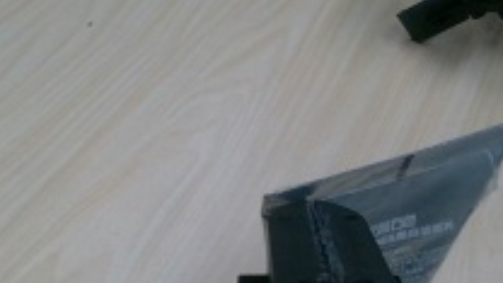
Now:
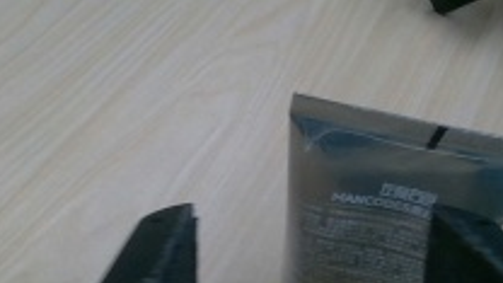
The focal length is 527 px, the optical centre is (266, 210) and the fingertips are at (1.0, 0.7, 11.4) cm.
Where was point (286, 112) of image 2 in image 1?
[263, 147]
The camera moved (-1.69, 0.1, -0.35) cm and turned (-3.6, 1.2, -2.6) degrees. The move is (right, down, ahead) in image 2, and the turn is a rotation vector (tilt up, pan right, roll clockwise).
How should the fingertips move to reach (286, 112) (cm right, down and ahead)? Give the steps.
In image 1: (263, 147)
Lens distortion: small
With the camera's turn undone = (263, 147) rotated by (3.6, -1.2, 2.6) degrees = (256, 113)
Parallax in x = 256 - 286 = -30 px
Pixels from centre = 256 - 266 = -10 px
Depth = (focal length * move right - pixels from centre * move ahead) / parallax = (527 * (-1.69) - (-10) * (-0.35)) / (-30) = (-890.63 - 3.5) / (-30) = -894.13 / (-30) = 29.8 cm
Right of the camera = (x - centre x) * depth / focal length = (286 - 266) * 29.8 / 527 = 1.1 cm
Down from the camera = (y - centre y) * depth / focal length = (112 - 210) * 29.8 / 527 = -5.5 cm
From the fingertips = (right, down, depth) - fingertips = (1.1, -5.5, 29.8) - (1.0, 0.7, 11.4) = (0.1, -6.2, 18.4) cm
Would closing now pinch that exact spot? no
